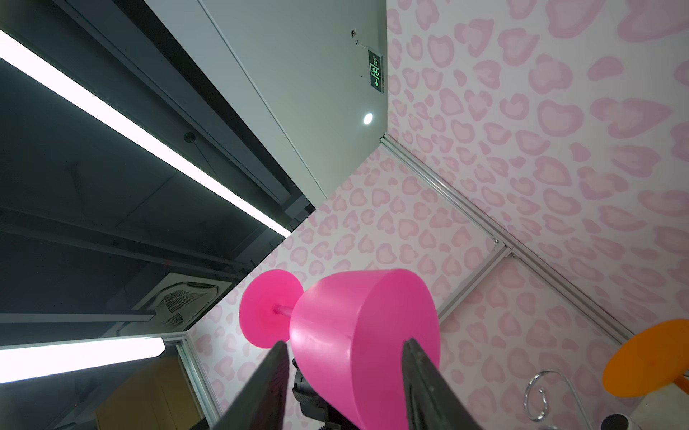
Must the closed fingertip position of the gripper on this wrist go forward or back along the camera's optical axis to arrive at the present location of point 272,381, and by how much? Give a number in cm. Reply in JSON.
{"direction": "back", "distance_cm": 2.0}

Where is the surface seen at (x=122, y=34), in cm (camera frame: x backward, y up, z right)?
(-141.0, 99.9, -128.9)

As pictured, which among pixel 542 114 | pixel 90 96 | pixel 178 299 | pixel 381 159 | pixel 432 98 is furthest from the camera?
pixel 178 299

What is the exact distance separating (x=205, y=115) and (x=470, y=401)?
2.37 m

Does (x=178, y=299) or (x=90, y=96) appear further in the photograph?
(x=178, y=299)

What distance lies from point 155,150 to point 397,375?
5.970ft

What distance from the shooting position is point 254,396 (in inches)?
2.61

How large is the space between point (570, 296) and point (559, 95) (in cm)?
54.8

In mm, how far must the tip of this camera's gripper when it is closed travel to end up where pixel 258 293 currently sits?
186

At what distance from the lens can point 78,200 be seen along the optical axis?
1.92 metres

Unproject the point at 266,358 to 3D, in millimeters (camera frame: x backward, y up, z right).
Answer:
(-81, -45, -26)

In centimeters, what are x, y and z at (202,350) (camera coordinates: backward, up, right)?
(-86.2, -44.9, -50.0)

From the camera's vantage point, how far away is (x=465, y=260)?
0.78 meters

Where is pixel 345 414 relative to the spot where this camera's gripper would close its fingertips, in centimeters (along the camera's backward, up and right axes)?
(-4.1, -5.4, 0.3)

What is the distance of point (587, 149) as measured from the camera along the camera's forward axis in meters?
0.42

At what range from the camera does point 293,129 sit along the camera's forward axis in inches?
82.52

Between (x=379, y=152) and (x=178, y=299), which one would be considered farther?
(x=178, y=299)

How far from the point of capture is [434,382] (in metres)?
0.07

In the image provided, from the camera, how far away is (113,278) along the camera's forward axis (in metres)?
2.35

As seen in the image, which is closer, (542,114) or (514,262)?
(542,114)

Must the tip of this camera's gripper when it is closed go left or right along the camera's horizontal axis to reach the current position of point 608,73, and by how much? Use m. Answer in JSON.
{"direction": "right", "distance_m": 0.371}

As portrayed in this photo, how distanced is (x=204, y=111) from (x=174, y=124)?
405 millimetres

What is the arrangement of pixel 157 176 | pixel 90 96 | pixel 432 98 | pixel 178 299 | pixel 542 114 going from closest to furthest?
pixel 542 114, pixel 432 98, pixel 90 96, pixel 157 176, pixel 178 299

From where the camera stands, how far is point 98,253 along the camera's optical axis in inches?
84.60

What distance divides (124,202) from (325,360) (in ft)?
10.12

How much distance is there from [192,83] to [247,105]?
0.55m

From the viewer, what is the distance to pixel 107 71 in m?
1.66
